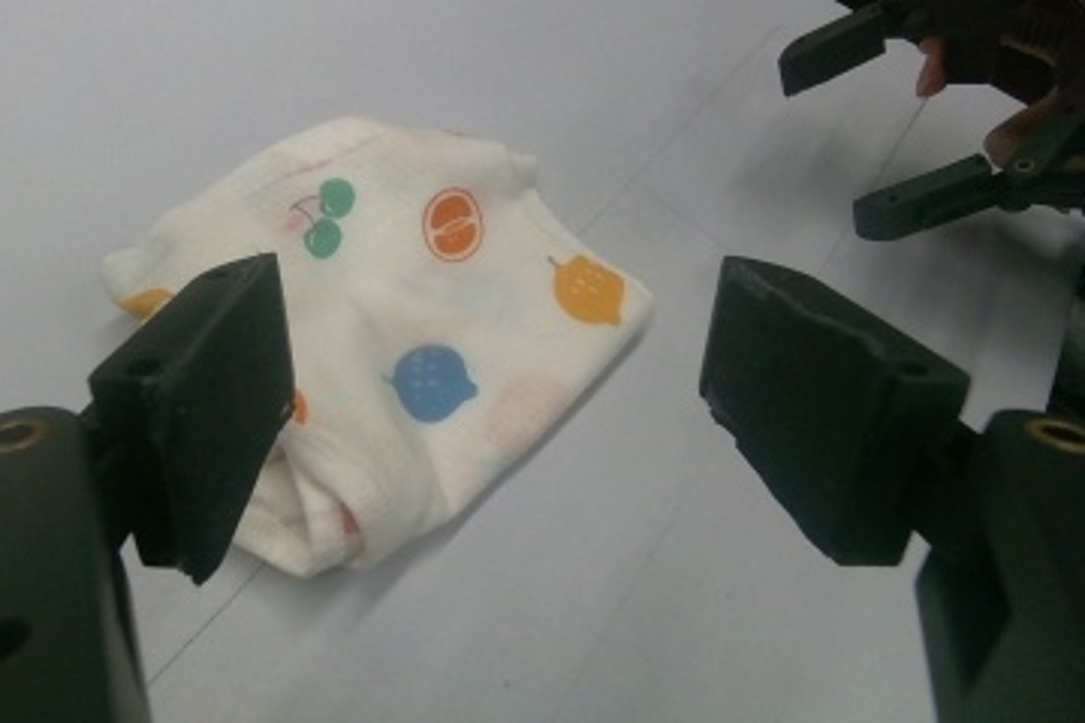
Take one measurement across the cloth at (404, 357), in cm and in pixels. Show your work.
Actual span ~ 13.7 cm
Opposite edges: (269, 148), (488, 487)
Apparent span = sqrt((488 - 269)**2 + (487 - 148)**2) = 404 px
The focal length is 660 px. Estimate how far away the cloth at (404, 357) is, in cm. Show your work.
Distance from the camera = focal length * actual span / apparent span = 660 * 13.7 / 404 = 22.4 cm
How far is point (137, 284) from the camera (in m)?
0.198
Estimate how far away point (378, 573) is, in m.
0.195
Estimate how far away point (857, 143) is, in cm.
34.3
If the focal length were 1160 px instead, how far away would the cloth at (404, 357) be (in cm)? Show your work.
Distance from the camera = focal length * actual span / apparent span = 1160 * 13.7 / 404 = 39.3 cm
